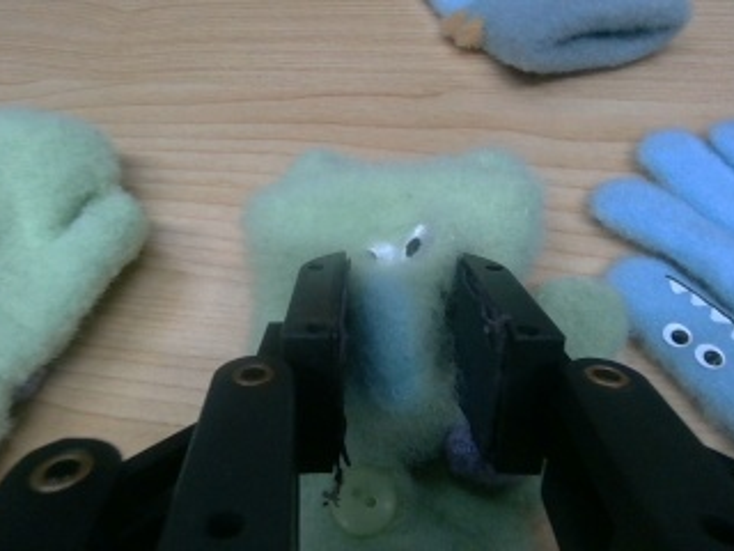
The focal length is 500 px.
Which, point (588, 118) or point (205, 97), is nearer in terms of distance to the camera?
point (588, 118)

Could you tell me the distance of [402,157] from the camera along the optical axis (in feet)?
0.502

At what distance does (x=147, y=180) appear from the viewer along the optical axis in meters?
0.157

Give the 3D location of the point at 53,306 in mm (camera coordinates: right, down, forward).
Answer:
(-71, 7, 111)

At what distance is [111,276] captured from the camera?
0.123 meters

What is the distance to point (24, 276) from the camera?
0.114m

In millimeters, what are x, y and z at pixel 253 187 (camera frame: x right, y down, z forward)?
(-35, -27, 151)

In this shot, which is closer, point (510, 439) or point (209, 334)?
point (510, 439)

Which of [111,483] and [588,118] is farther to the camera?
[588,118]

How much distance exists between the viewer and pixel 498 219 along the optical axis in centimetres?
9.4

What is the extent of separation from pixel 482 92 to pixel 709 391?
0.359 feet

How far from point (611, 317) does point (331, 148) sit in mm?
94

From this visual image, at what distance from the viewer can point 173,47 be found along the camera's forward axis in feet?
0.641

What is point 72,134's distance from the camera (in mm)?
132

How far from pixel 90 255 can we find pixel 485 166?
0.306 ft

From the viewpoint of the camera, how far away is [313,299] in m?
0.075

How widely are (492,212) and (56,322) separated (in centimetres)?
9.8

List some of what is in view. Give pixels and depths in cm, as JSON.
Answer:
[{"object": "wooden table", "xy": [209, 58], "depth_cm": 18.9}, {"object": "fluffy pale-green fleece mitten", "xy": [404, 207], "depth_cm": 9.6}]
